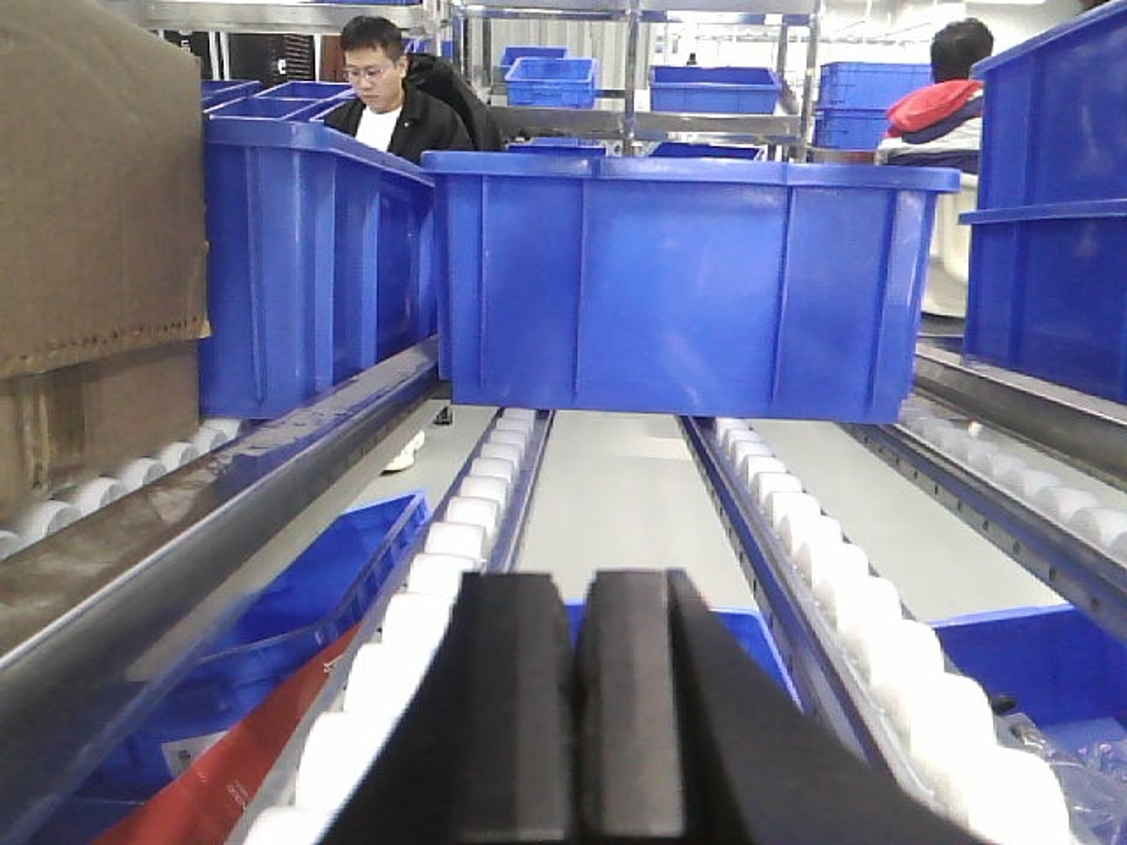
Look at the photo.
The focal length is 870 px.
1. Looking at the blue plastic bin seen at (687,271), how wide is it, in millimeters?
The real width of the blue plastic bin seen at (687,271) is roughly 170 millimeters.
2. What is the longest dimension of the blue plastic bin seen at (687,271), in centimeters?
Measured along its longest side, the blue plastic bin seen at (687,271) is about 31.9 centimeters.
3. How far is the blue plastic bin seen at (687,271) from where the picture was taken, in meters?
From where the picture was taken, the blue plastic bin seen at (687,271) is about 0.602 meters away.
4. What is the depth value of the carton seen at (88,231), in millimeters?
Relative to the camera, the carton seen at (88,231) sits at a depth of 365 millimeters.
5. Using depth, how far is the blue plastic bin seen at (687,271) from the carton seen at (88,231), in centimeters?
The distance separating the blue plastic bin seen at (687,271) and the carton seen at (88,231) is roughly 37.0 centimeters.
